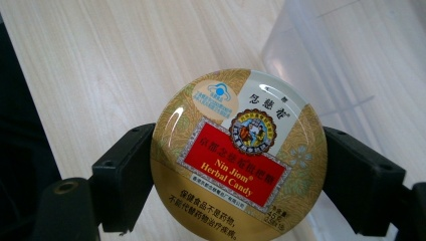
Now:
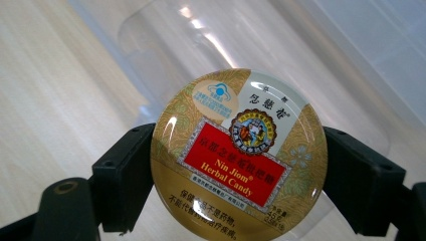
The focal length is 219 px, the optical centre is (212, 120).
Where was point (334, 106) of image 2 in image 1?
out of view
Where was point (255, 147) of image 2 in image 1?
moved
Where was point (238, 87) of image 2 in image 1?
moved
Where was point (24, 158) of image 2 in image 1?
hidden
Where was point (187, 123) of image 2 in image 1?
moved
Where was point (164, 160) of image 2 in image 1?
moved
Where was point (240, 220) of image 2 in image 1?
moved
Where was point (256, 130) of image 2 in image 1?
moved
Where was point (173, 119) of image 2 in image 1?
moved
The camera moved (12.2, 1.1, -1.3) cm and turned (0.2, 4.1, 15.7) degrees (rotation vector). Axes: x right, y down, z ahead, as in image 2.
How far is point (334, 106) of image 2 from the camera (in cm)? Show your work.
In image 1: out of view, so can't triangulate
Estimated depth: about 24.6 cm
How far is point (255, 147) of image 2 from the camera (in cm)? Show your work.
In image 1: it moved, so can't triangulate
Estimated depth: about 7.3 cm
